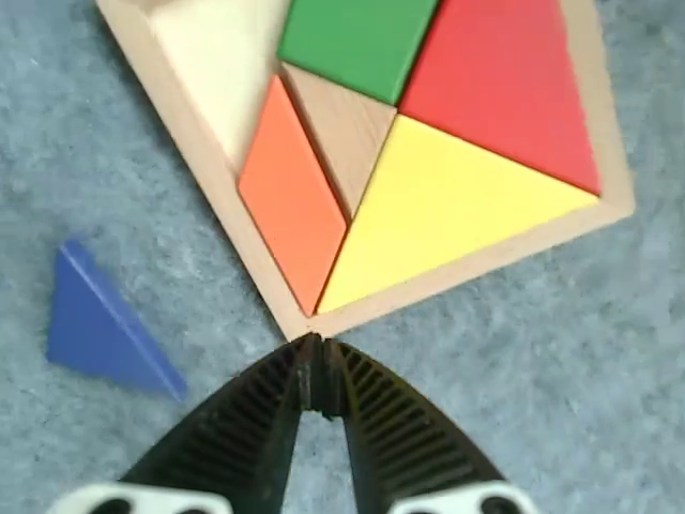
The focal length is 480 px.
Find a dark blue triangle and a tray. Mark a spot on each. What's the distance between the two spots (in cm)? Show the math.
Dark blue triangle: at (101, 326), depth ≈ 15.7 cm
Tray: at (481, 255), depth ≈ 15.6 cm
Gap across the image ≈ 12.5 cm
Depth gap = 15.7 - 15.6 = 0.1 cm
Total distance = √(gap across the image² + depth gap²) = √(12.5² + 0.1²) = 12.5 cm
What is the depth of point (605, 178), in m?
0.148
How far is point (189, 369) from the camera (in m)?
0.174
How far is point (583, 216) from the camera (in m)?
0.152
